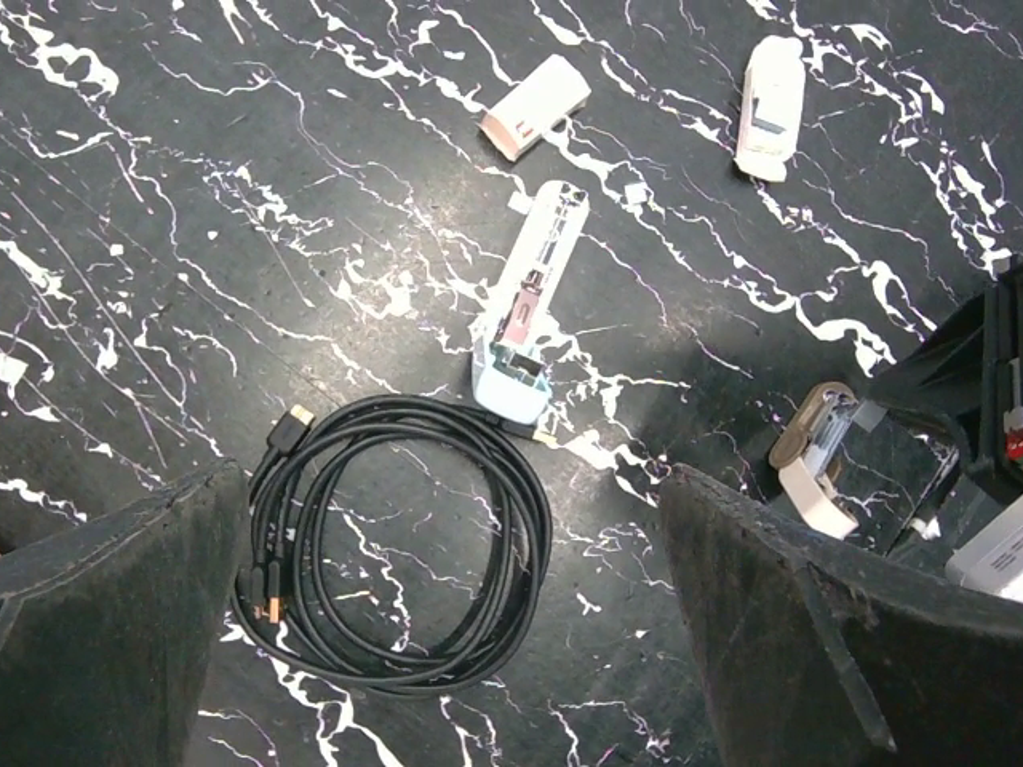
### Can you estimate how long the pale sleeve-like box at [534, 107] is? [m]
0.061 meters

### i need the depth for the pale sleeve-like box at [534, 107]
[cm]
36.8 centimeters

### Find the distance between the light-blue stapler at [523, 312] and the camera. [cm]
34.4 centimeters

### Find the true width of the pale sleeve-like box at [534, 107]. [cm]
2.9 centimeters

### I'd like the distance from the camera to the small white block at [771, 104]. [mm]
393 millimeters

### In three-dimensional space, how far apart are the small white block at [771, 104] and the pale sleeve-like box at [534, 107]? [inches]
5.6 inches

